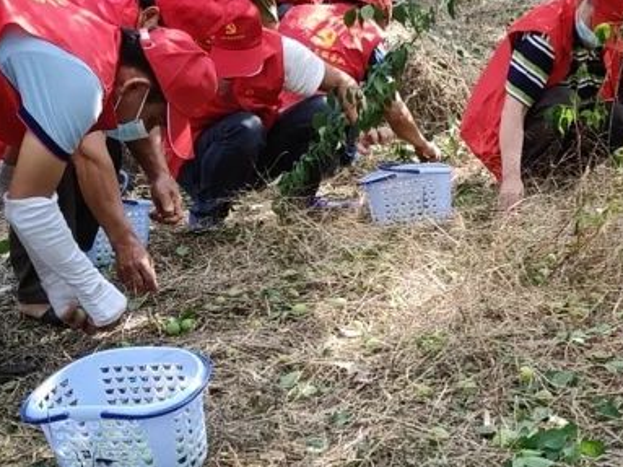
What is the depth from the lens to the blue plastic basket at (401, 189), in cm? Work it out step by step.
Edge pixels: (360, 189), (453, 182)
Physical span parallel to the image plane ~ 35.2 cm
Span in pixels = sqrt((453 - 360)**2 + (189 - 182)**2) = 93 px
Focal length ~ 1120 px
Distance from the camera = focal length * physical span / span in pixels = 1120 * 35.2 / 93 = 423.9 cm
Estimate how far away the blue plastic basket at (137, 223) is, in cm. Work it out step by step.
Edge pixels: (150, 201), (95, 266)
Physical span parallel to the image plane ~ 30.6 cm
Span in pixels = sqrt((150 - 95)**2 + (266 - 201)**2) = 85 px
Distance from the camera = focal length * physical span / span in pixels = 1120 * 30.6 / 85 = 403.2 cm
